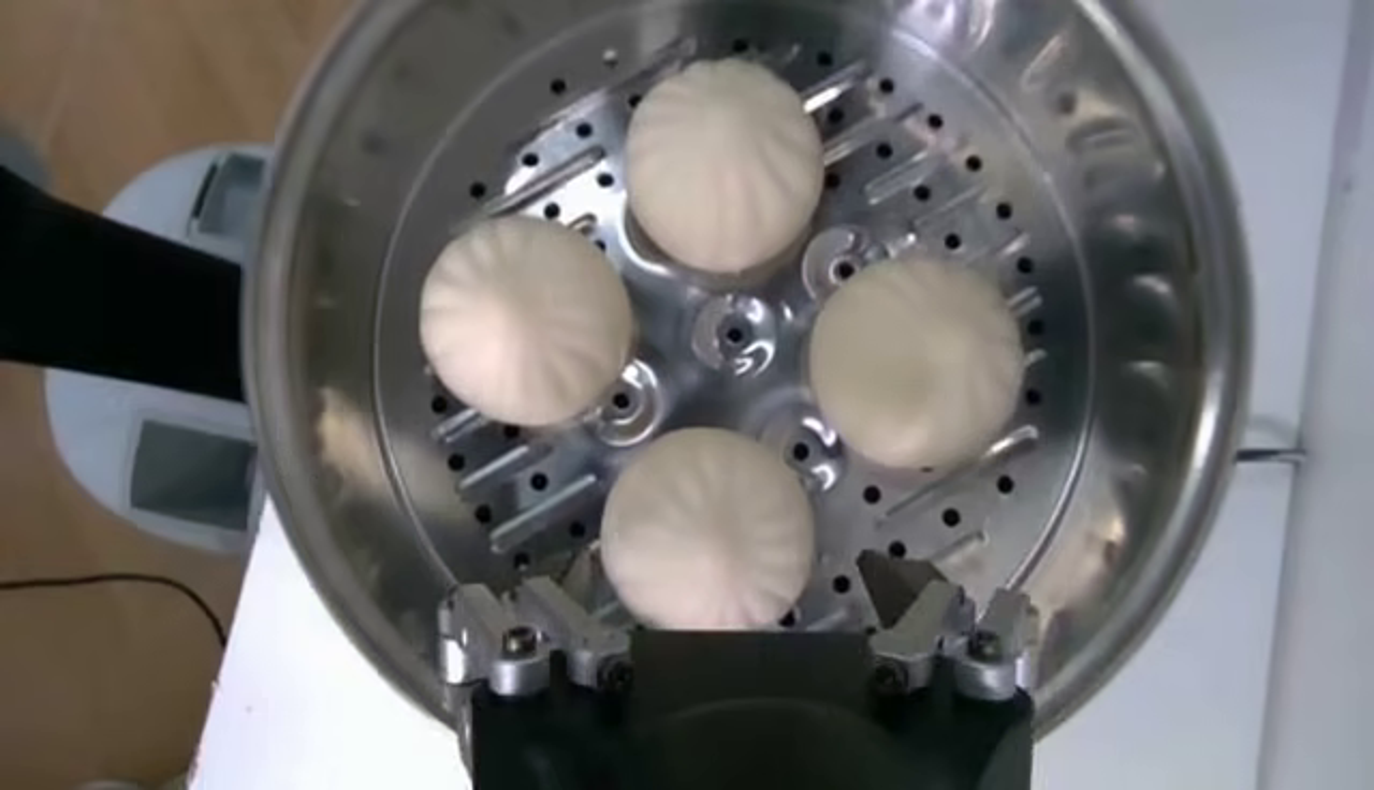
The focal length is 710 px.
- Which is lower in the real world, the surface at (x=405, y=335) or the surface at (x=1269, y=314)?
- It's the surface at (x=1269, y=314).
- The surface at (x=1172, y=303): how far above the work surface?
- It's 20.5 centimetres up.
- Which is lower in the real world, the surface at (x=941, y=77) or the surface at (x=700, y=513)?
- The surface at (x=941, y=77) is lower.
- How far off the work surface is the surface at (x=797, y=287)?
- It's 15.3 centimetres up.
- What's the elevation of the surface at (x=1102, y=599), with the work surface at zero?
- Its height is 21.4 centimetres.
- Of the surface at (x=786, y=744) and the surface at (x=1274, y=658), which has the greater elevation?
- The surface at (x=786, y=744) is higher.
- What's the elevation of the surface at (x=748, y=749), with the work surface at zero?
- It's 31.3 centimetres up.
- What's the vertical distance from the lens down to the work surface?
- It's 42.4 centimetres up.
